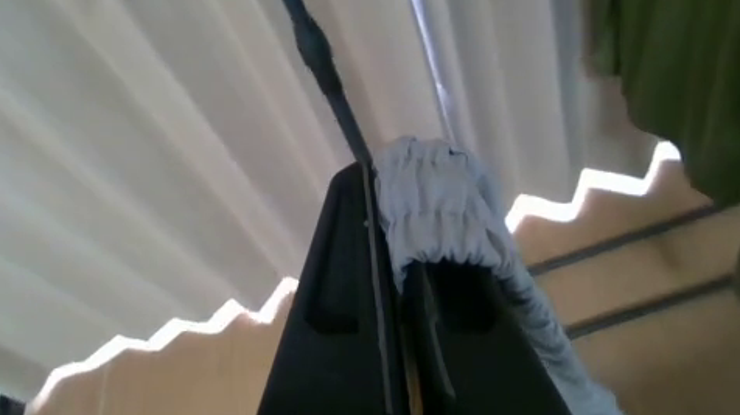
1. Next: the point at (x=611, y=167) or the point at (x=321, y=143), which is closer to the camera?
the point at (x=321, y=143)
2. How far does the point at (x=199, y=221) lie from the point of view of this shot?
roughly 1088 millimetres
3. So how far away from us is the point at (x=653, y=251) in this picture?
roughly 1165 millimetres
4. Tell me the distance from the viewpoint to the point at (x=16, y=291).
roughly 1101 millimetres
